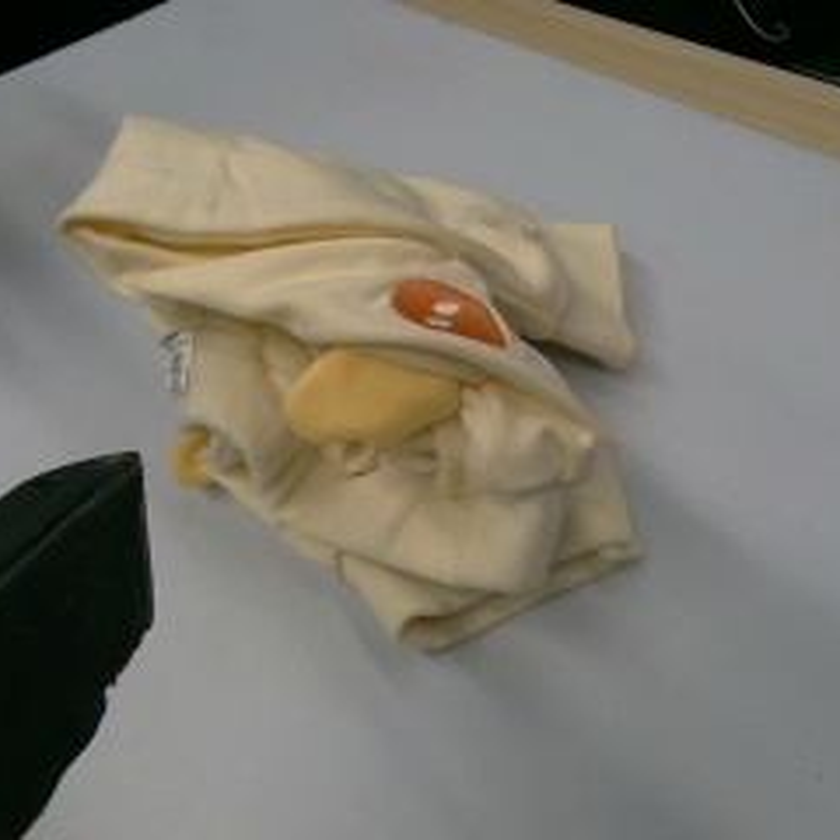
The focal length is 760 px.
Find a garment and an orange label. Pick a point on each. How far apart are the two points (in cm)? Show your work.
Garment: at (327, 271), depth ~ 19.5 cm
Orange label: at (442, 306), depth ~ 19.8 cm
Difference in the image plane ~ 3.1 cm
Depth difference = 19.8 - 19.5 = 0.3 cm
Distance = sqrt(difference in the image plane**2 + depth difference**2) = sqrt(3.1**2 + 0.3**2) = 3.1 cm
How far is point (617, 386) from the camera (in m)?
0.275
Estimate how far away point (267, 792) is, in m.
0.200
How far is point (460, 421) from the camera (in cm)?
20.1
